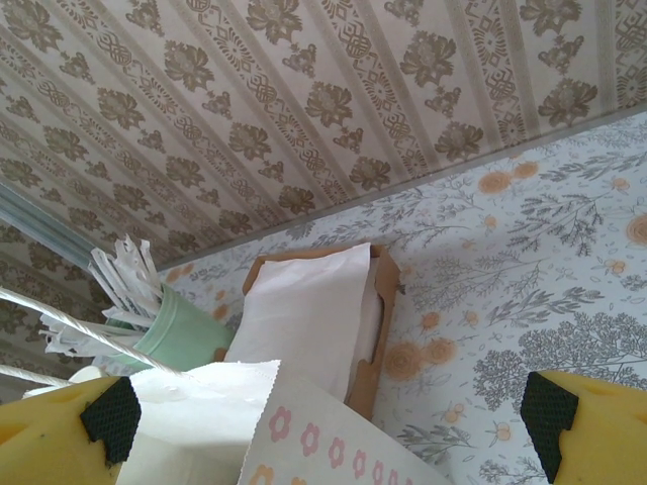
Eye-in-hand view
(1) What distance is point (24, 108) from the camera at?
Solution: Roughly 59.8 centimeters.
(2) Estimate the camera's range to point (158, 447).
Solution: 33.8 centimeters, roughly.
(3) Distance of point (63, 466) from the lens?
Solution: Somewhere near 6.9 centimeters.
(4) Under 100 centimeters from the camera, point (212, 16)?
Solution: Yes.
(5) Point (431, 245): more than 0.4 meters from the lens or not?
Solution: Yes.
